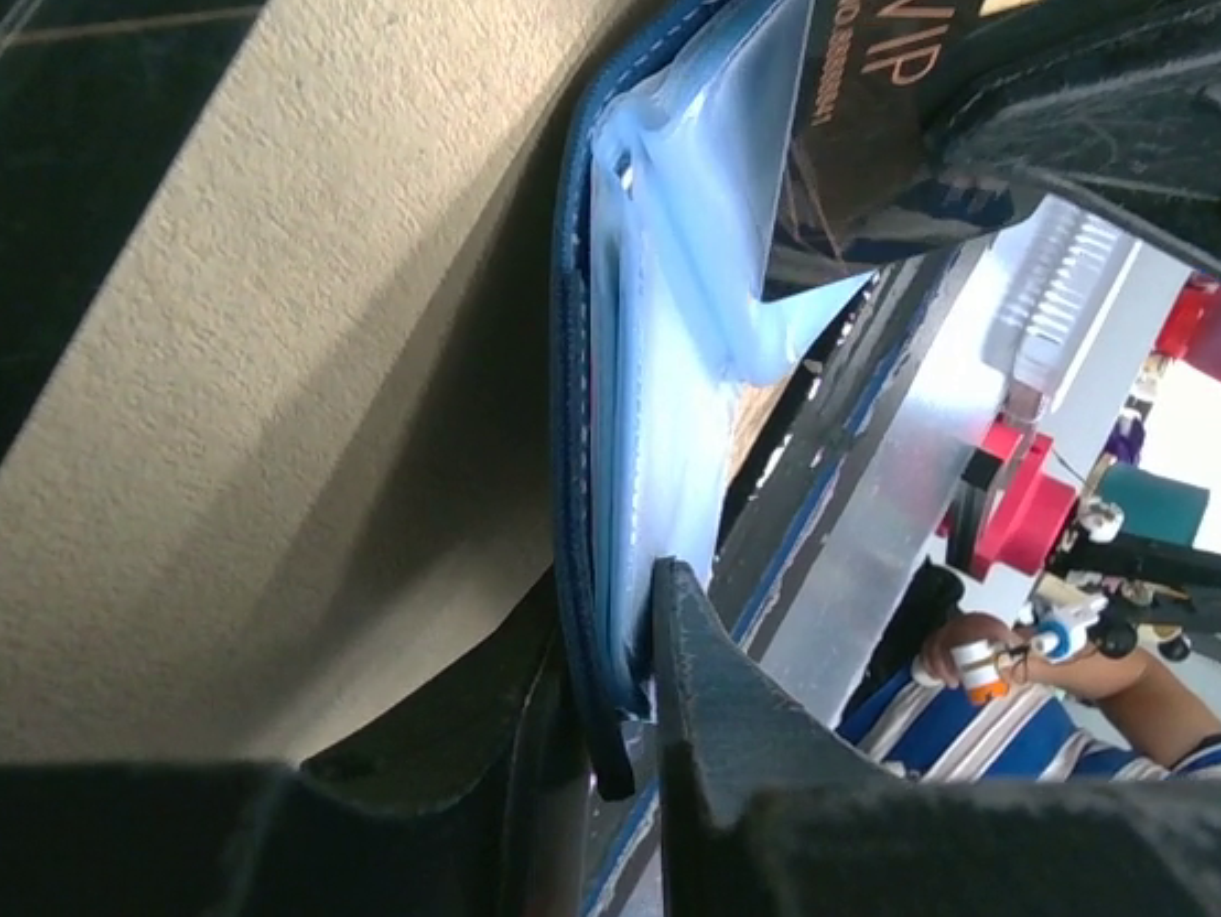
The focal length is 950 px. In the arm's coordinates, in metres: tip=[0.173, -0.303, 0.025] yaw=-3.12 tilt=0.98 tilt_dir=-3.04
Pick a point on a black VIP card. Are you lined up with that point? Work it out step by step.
Black VIP card: pixel (915, 78)
Going straight down, the gripper lands at: (519, 514)
Offset right in the image ~ 0.041 m
Offset up in the image ~ 0.069 m
Image right, in the arm's axes = (cos(yaw), sin(yaw)) = (cos(-3.12), sin(-3.12)) = (-1.000, -0.022)
Image up, in the arm's axes = (-sin(yaw), cos(yaw)) = (0.022, -1.000)
Move = offset right * image right + offset up * image up = 0.041 * (-1.000, -0.022) + 0.069 * (0.022, -1.000) = (-0.039, -0.070) m
Goal = tip + move = (0.173, -0.303) + (-0.039, -0.070) = (0.134, -0.373) m
Length of the move = sqrt((-0.039)**2 + (-0.070)**2) = 0.080 m
Lined up (within 0.02 m)? 0.080 >= 0.02, so no
